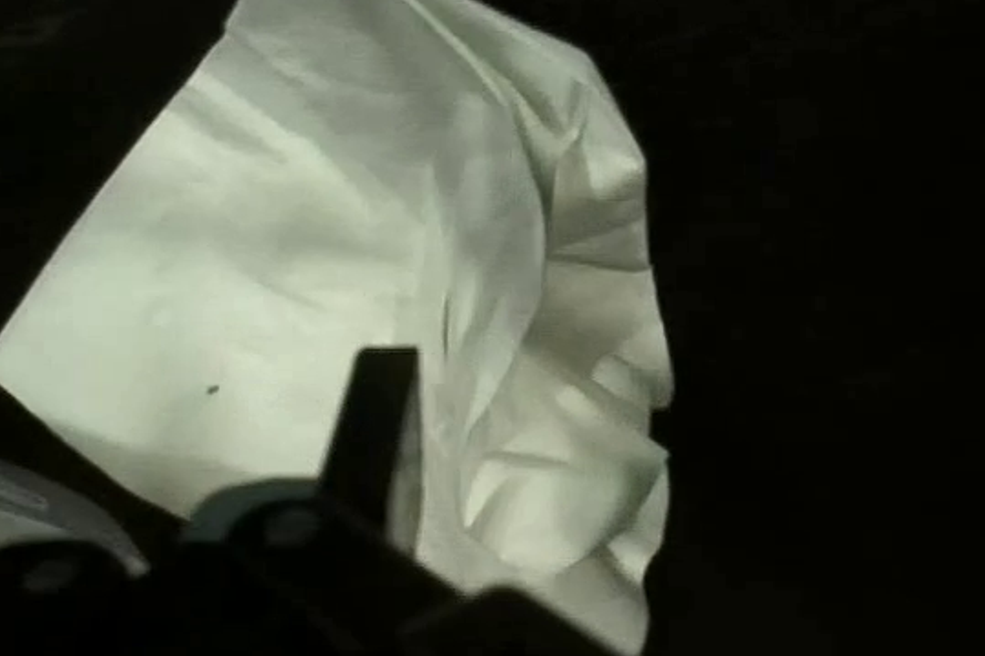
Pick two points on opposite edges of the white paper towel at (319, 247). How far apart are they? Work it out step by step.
Physical size ≈ 12.8 cm
Edge pixels: (110, 179), (667, 360)
Size in the image = √((667 - 110)² + (360 - 179)²) = 586 px
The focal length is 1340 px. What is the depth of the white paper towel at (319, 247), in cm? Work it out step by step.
Depth = focal length × physical size / size in the image = 1340 × 12.8 / 586 = 29.3 cm
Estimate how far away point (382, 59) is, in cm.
23.3
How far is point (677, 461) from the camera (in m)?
0.329
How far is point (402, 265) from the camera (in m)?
0.287
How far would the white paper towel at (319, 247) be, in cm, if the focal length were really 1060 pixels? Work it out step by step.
Depth = focal length × physical size / size in the image = 1060 × 12.8 / 586 = 23.2 cm
